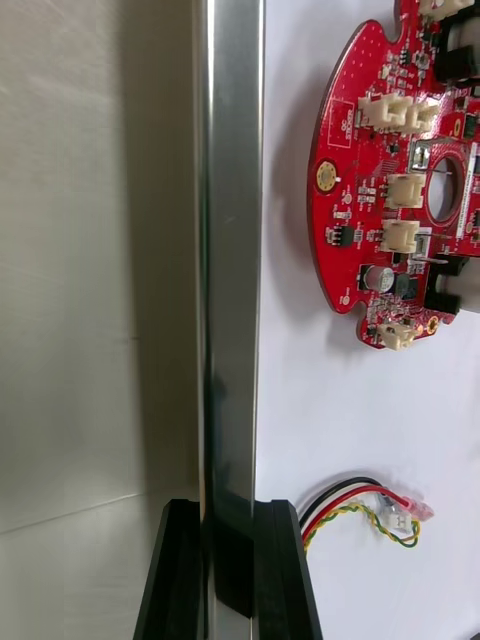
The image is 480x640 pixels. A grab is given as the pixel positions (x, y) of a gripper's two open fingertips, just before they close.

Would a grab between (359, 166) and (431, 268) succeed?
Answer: No

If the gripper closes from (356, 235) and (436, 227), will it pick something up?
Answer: Yes

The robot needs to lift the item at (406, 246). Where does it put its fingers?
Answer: [[366, 216], [430, 211]]

